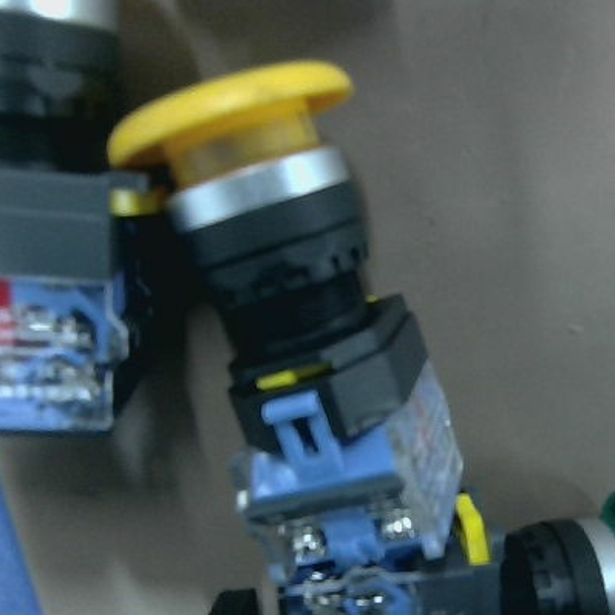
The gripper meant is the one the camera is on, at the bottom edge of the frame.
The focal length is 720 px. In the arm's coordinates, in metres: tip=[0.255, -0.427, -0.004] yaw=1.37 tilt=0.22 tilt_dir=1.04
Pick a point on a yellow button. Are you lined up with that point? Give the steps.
Yellow button: pixel (251, 105)
Spot straight below the gripper: (470, 602)
Error right in the picture ≈ -0.041 m
Error up in the picture ≈ 0.102 m
Picture right, in the arm's axes = (cos(yaw), sin(yaw)) = (cos(1.37), sin(1.37)) = (0.199, 0.980)
Picture up, in the arm's axes = (-sin(yaw), cos(yaw)) = (-0.980, 0.199)
Move = error right * picture right + error up * picture up = -0.041 * (0.199, 0.980) + 0.102 * (-0.980, 0.199) = (-0.108, -0.020) m
Target = tip + move = (0.255, -0.427) + (-0.108, -0.020) = (0.147, -0.447) m
Length of the move = sqrt((-0.108)^2 + (-0.020)^2) = 0.110 m
Lined up (within 0.02 m)? 0.110 >= 0.02, so no
